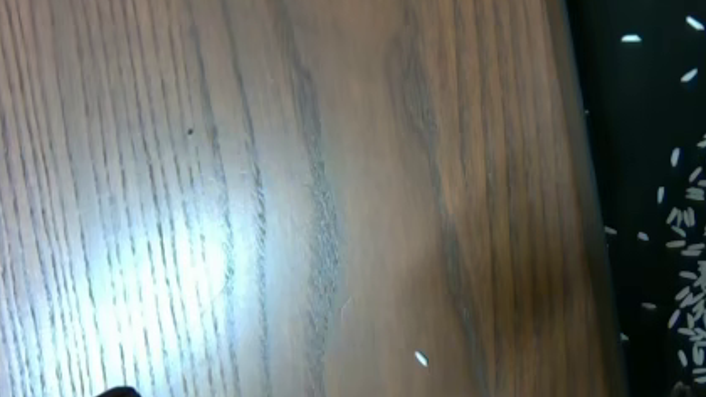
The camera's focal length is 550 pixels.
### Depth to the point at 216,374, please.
21 centimeters

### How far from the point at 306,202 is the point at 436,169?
5 centimeters

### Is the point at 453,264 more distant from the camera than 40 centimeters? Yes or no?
No

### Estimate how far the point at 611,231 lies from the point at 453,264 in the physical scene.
6 centimeters

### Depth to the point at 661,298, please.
19 centimeters

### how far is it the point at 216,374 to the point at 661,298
17 centimeters

